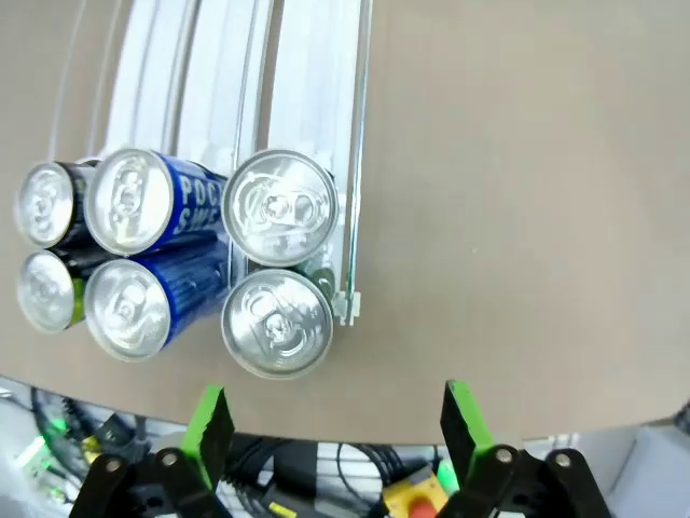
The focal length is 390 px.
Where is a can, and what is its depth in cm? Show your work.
Location: (278, 196)
Endpoints: (239, 248), (320, 166)
Apparent size = √((320 - 239)² + (248 - 166)²) = 115 px
True size ≈ 5.1 cm
Distance from the camera = focal length · true size / apparent size = 390 · 5.1 / 115 = 17.3 cm
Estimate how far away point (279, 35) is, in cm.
28.0
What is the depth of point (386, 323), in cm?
32.3
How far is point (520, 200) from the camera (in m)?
0.311
